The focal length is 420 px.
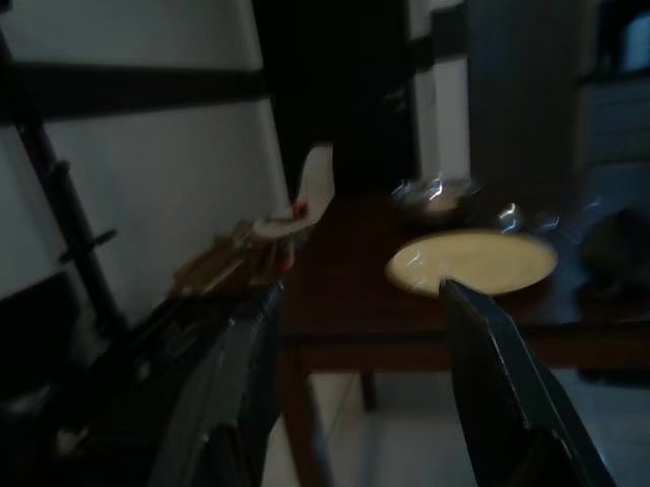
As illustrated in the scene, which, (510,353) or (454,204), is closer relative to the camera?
(510,353)

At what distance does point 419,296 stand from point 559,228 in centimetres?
29.7

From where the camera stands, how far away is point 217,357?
3.06 inches

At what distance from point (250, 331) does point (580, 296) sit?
0.443 meters

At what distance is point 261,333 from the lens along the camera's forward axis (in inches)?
3.29

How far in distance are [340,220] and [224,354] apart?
0.747 m

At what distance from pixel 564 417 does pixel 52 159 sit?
4.798 feet

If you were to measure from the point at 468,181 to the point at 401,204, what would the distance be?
5.32 inches

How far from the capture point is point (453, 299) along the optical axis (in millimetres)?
101

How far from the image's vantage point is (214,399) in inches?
2.74

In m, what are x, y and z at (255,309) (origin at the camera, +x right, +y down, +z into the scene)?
(-0.016, 0.015, 0.091)

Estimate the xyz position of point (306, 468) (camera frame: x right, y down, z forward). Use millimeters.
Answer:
(-29, 300, 547)

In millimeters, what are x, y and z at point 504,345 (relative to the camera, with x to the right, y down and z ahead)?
(33, 19, 77)

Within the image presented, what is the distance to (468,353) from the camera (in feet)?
0.295

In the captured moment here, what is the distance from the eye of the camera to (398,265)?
563 millimetres

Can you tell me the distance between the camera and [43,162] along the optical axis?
1.207 m

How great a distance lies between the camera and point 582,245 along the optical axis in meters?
0.517

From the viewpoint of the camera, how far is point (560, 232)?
610 mm

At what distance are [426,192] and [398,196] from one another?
5.2cm
